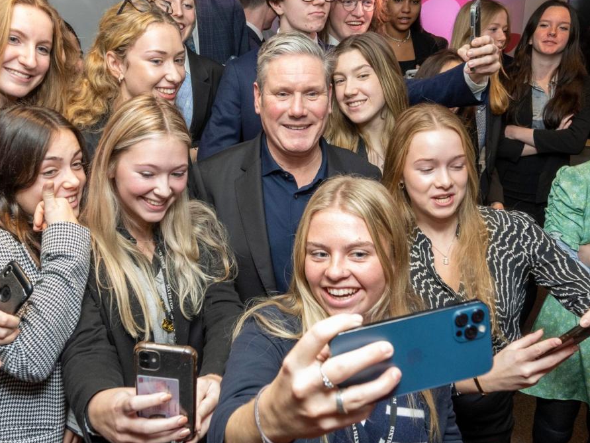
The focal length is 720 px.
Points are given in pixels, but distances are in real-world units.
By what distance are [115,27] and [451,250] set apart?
1.46 metres

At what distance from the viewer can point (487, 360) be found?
1.16 meters

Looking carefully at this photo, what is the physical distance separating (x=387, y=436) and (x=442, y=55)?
2.16m

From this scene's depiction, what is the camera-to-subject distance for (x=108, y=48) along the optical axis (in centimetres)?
265

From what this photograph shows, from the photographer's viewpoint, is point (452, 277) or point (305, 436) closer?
point (305, 436)

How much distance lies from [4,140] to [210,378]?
806 millimetres

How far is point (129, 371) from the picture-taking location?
5.91 ft

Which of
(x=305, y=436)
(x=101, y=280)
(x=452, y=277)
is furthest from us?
(x=452, y=277)

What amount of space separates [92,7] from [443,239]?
3.82 meters

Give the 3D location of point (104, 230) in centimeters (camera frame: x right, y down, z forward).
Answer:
(-51, 2, 190)

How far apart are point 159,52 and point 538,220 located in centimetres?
230

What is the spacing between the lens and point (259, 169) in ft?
7.90

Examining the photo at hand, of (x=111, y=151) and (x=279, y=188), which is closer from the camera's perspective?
(x=111, y=151)

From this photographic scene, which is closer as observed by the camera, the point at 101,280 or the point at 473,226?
the point at 101,280

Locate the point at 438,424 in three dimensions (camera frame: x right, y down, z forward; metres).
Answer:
(0.34, 0.48, 1.70)

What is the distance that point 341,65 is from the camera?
280cm

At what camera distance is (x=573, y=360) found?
2.65 meters

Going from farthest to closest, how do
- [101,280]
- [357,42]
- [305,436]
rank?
[357,42] → [101,280] → [305,436]

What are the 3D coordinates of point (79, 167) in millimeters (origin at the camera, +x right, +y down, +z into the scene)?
(-593, -148, 1956)

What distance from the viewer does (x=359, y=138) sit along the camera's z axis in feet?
9.53

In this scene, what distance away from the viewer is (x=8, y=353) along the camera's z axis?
1545 mm

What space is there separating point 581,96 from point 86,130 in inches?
109

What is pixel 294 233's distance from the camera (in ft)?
7.86
